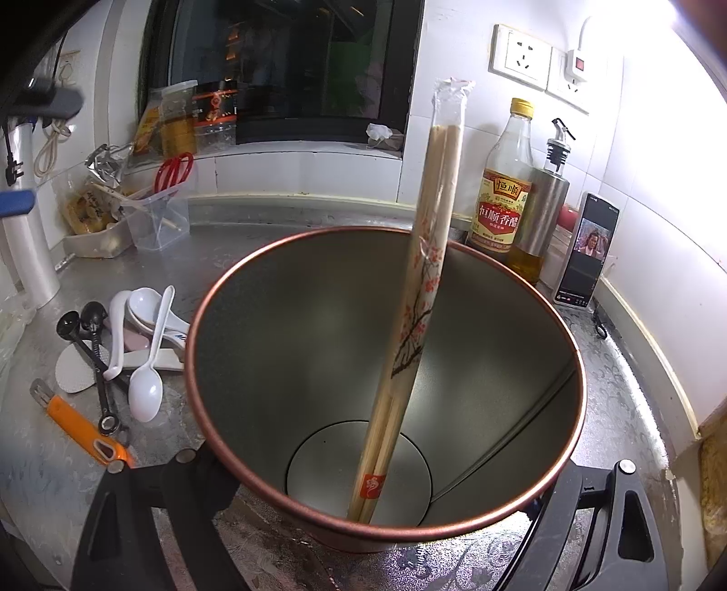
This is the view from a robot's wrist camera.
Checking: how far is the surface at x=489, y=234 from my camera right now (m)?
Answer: 0.336 m from the camera.
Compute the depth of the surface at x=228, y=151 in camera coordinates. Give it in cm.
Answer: I'd say 37.4 cm.
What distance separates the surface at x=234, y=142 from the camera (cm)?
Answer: About 39.3 cm.
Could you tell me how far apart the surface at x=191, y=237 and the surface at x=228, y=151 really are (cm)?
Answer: 16.2 cm or so.
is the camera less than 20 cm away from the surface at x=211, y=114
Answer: no
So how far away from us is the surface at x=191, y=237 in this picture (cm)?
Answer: 38.2 cm, roughly.
